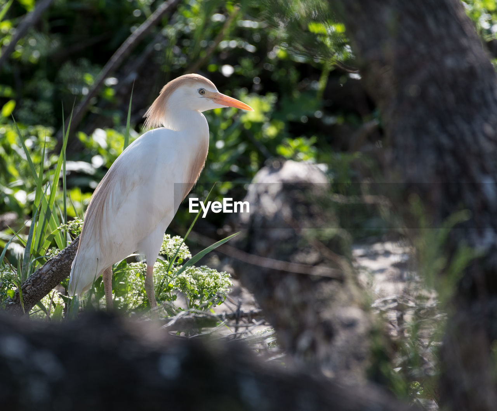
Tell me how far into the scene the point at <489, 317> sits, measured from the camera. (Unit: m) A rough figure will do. 0.76 m.
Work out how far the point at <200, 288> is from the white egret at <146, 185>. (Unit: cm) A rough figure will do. 19 cm.
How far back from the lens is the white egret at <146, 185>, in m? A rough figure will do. 1.18 m.
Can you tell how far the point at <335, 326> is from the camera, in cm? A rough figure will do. 84 cm.
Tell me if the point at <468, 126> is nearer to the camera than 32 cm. No.
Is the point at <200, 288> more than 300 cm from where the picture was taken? No.
